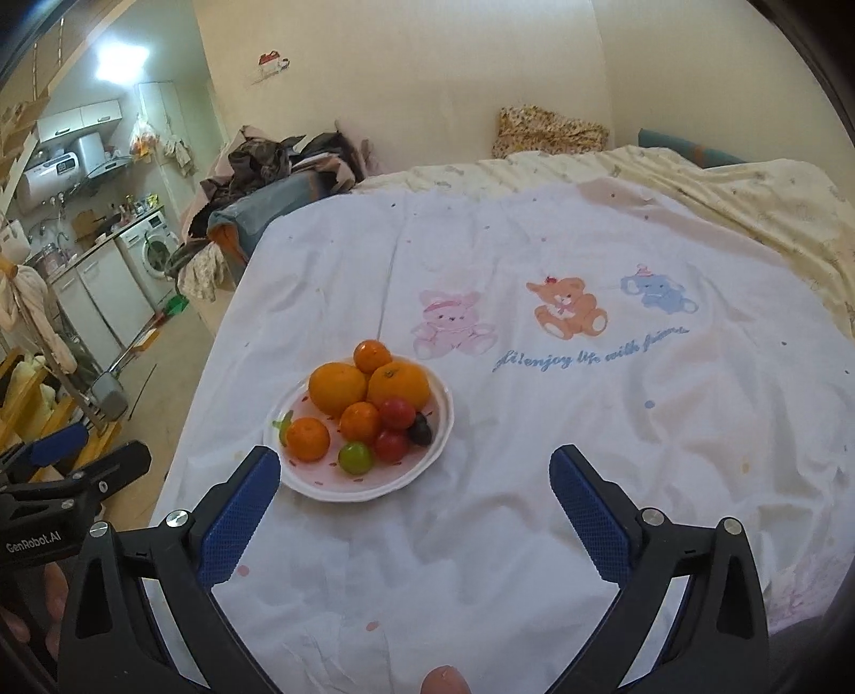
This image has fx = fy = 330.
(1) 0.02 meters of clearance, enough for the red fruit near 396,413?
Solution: no
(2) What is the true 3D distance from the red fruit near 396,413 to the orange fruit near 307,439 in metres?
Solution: 0.092 meters
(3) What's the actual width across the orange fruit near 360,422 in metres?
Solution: 0.041 meters
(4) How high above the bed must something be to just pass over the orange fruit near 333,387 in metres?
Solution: 0.044 meters
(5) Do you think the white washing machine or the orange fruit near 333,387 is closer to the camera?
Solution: the orange fruit
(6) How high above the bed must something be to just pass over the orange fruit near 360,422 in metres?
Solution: 0.028 meters
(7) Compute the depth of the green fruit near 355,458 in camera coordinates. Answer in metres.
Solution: 0.286 meters
